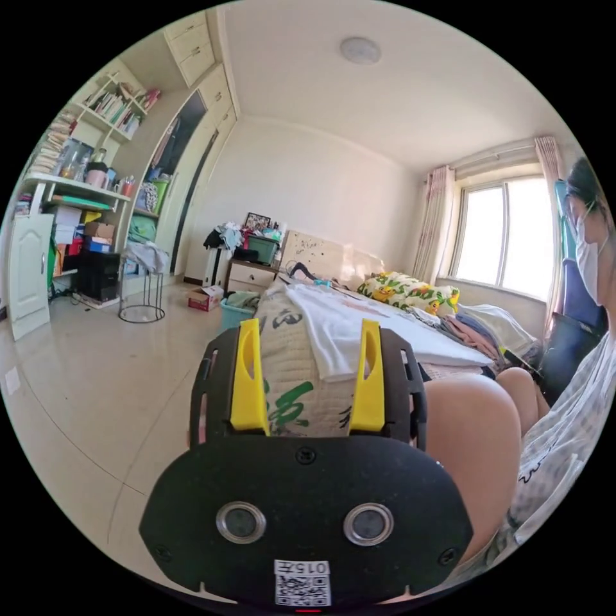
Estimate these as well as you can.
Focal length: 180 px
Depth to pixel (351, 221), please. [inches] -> It's about 110.1 inches away.
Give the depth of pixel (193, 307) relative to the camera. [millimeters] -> Around 1694 millimeters.
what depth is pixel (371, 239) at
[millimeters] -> Pixel (371, 239) sits about 2933 millimeters away.
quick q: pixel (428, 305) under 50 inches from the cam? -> No
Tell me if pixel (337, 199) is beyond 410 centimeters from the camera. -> No
